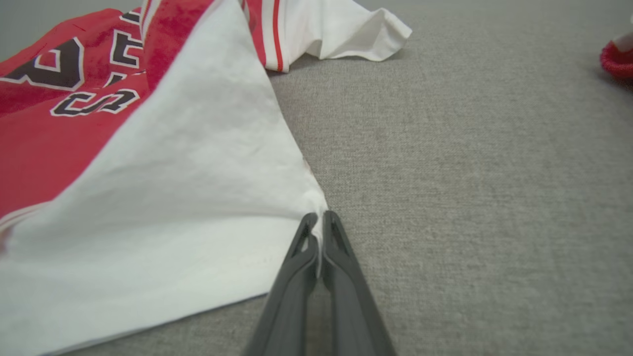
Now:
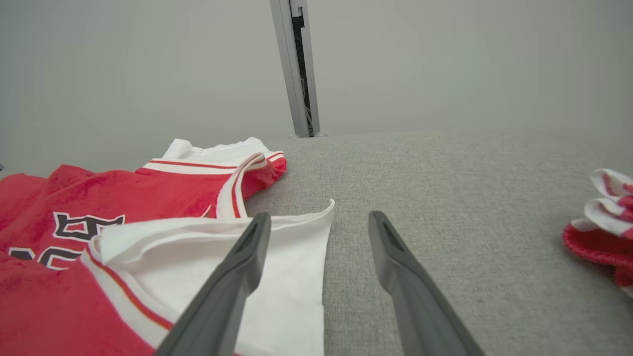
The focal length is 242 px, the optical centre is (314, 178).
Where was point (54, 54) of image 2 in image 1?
out of view
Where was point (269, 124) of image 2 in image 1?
hidden
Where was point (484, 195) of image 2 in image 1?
[521, 38]
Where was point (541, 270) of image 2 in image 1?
[575, 85]
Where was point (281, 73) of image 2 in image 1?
out of view
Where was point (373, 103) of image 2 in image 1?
out of view
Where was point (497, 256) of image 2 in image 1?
[531, 75]
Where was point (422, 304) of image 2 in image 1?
on the gripper
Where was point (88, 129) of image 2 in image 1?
hidden
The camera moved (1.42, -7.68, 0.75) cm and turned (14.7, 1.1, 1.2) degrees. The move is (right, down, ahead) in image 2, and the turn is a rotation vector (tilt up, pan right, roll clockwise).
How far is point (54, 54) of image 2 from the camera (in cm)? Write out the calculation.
Match in image 1: out of view, so can't triangulate
Depth ~ 48.8 cm
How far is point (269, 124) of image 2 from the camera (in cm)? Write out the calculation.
Match in image 1: hidden, so can't triangulate
Depth ~ 58.3 cm
